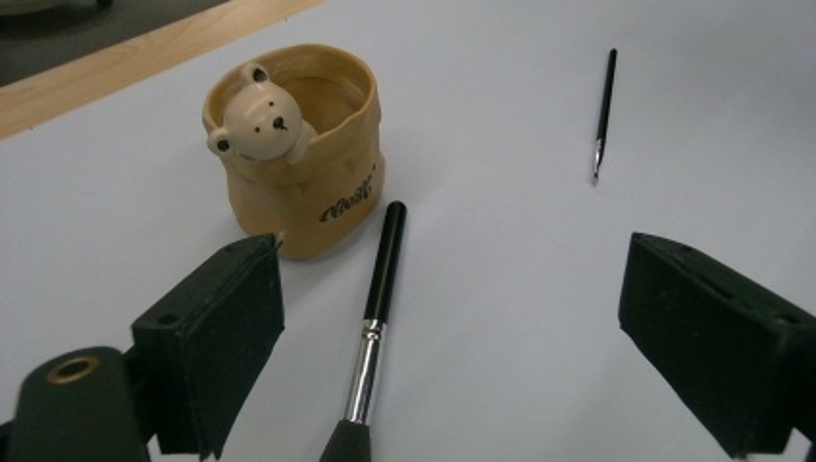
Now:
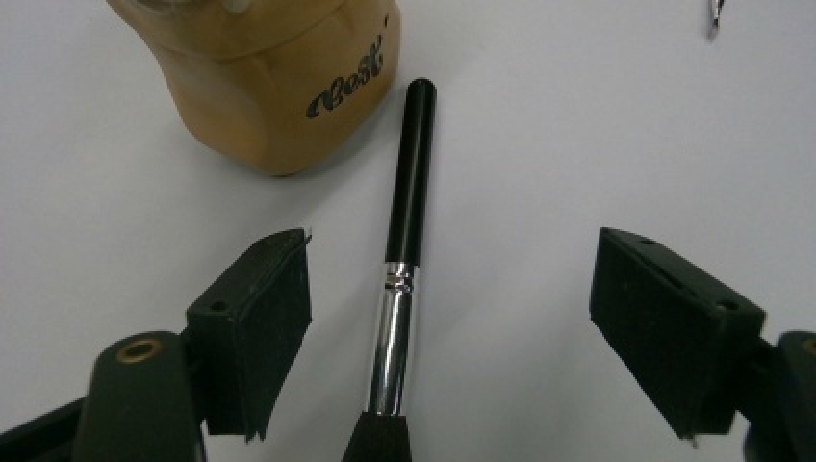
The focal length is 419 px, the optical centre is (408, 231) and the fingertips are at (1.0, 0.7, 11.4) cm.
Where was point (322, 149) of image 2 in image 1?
[326, 243]
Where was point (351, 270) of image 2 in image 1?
[339, 331]
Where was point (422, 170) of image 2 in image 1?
[393, 259]
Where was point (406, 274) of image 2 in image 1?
[377, 328]
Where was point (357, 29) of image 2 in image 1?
[355, 172]
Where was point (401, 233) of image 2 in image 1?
[376, 300]
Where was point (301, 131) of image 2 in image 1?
[314, 230]
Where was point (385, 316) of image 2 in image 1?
[360, 356]
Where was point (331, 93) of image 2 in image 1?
[337, 207]
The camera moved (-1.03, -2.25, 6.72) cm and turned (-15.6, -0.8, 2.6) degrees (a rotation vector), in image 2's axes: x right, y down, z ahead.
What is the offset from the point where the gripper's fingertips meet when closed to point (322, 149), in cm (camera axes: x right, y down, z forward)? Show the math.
Same point in image 1: (326, 243)
Lens distortion: small
Without the rotation = (326, 243) rotated by (15.6, 0.8, -2.6) degrees = (328, 131)
Parallax in y = 131 − 149 = -18 px
Pixels from centre = 131 − 231 = -100 px
Depth = (focal length × move down − pixels from centre × move ahead) ÷ parallax = (419 × (-2.25) − (-100) × 6.72) ÷ (-18) = (-942.75 − (-672)) ÷ (-18) = -270.75 ÷ (-18) = 15.0 cm
Right of the camera = (x − centre x) × depth ÷ focal length = (322 − 408) × 15.0 ÷ 419 = -3.1 cm
Down from the camera = (y − centre y) × depth ÷ focal length = (149 − 231) × 15.0 ÷ 419 = -2.9 cm
From the fingertips = (right, down, depth) − fingertips = (-3.1, -2.9, 15.0) − (1.0, 0.7, 11.4) = (-4.1, -3.6, 3.6) cm
Between the fingers? no
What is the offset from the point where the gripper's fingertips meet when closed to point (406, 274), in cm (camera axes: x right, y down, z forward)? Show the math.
Same point in image 1: (377, 328)
Lens distortion: small
Without the rotation = (377, 328) rotated by (15.6, 0.8, -2.6) degrees = (385, 213)
Parallax in y = 213 − 274 = -61 px
Pixels from centre = 213 − 231 = -18 px
Depth = (focal length × move down − pixels from centre × move ahead) ÷ parallax = (419 × (-2.25) − (-18) × 6.72) ÷ (-61) = (-942.75 − (-120.96)) ÷ (-61) = -821.79 ÷ (-61) = 13.5 cm
Right of the camera = (x − centre x) × depth ÷ focal length = (406 − 408) × 13.5 ÷ 419 = -0.1 cm
Down from the camera = (y − centre y) × depth ÷ focal length = (274 − 231) × 13.5 ÷ 419 = 1.4 cm
From the fingertips = (right, down, depth) − fingertips = (-0.1, 1.4, 13.5) − (1.0, 0.7, 11.4) = (-1.1, 0.7, 2.1) cm
Between the fingers? no
